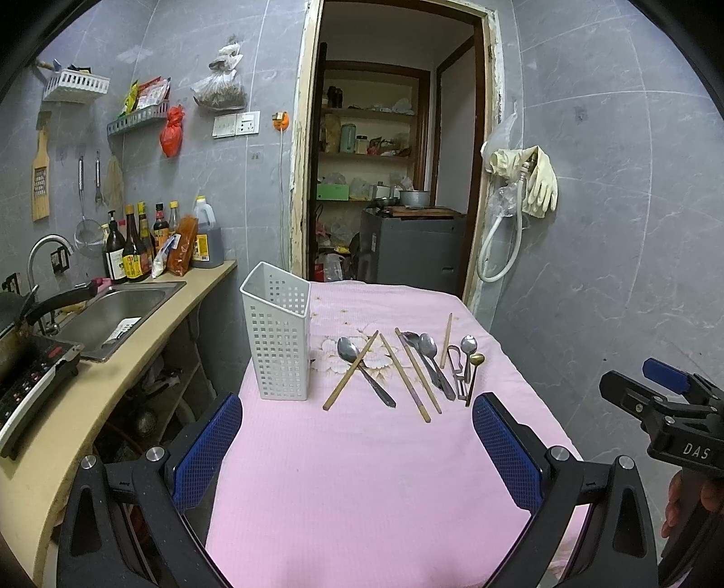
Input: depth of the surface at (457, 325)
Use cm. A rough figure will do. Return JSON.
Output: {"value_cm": 61}
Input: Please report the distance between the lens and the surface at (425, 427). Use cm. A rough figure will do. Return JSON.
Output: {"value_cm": 35}
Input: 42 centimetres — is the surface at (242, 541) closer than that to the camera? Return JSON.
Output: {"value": true}
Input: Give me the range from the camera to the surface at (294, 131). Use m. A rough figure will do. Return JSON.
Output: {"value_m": 0.77}
